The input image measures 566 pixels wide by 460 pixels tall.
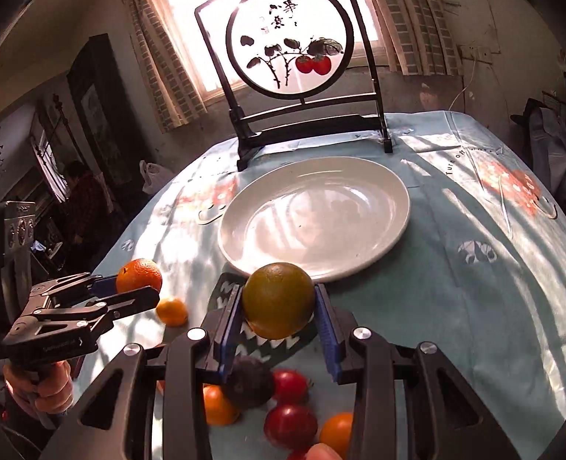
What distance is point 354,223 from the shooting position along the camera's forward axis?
27.9 centimetres

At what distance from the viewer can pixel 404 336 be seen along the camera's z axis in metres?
0.161

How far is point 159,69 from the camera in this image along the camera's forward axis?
0.881 meters

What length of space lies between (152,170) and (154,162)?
520mm

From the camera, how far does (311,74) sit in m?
0.403

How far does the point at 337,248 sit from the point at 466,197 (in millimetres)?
202

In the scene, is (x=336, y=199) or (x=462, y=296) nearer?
(x=462, y=296)

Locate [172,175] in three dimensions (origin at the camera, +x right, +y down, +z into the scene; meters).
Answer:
(-0.670, -0.336, 1.240)

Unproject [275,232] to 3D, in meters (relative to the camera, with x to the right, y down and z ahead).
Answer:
(-0.010, 0.004, 0.311)

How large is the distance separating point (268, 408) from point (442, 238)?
0.816ft

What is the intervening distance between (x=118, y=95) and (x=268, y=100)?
1.147 meters

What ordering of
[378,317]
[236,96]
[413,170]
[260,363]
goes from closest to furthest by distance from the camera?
[260,363], [378,317], [413,170], [236,96]

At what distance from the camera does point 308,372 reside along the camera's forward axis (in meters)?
0.167

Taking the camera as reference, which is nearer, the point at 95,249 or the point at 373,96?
the point at 373,96

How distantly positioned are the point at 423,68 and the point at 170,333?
1081 millimetres

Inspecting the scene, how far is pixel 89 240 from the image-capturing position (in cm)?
131.8

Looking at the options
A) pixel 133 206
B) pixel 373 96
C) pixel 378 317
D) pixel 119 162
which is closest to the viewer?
pixel 378 317

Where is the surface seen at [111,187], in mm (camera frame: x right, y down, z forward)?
(-1501, -382, 1554)

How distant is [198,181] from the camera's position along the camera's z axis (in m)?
0.538

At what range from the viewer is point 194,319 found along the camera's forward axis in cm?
24.6

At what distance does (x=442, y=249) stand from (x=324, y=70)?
406mm

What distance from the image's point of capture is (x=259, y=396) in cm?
13.0

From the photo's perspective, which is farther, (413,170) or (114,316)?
(413,170)
